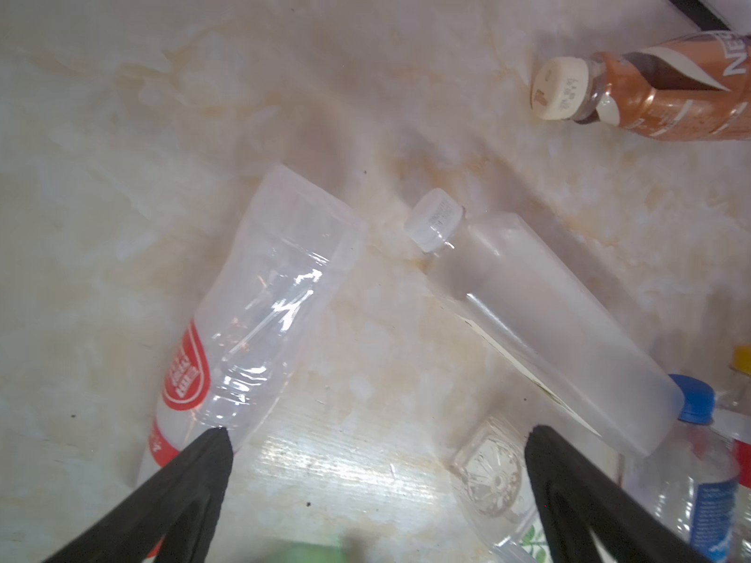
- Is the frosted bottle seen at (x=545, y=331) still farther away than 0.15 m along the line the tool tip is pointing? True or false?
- false
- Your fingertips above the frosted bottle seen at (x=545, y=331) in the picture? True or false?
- False.
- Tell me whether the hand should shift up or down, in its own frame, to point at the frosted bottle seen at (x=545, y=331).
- In the end effector's frame, the vertical direction toward the frosted bottle seen at (x=545, y=331) is down.
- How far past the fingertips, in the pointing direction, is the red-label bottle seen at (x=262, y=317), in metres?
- Depth-wise, along the approach, the red-label bottle seen at (x=262, y=317) lies in front of the fingers by 0.057 m.
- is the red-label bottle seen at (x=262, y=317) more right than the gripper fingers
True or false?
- false
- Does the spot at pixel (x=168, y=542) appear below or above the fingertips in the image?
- The spot at pixel (x=168, y=542) appears below the fingertips in the image.
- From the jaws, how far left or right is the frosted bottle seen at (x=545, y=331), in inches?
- The side offset from the fingertips to the frosted bottle seen at (x=545, y=331) works out to 3.8 in to the right.
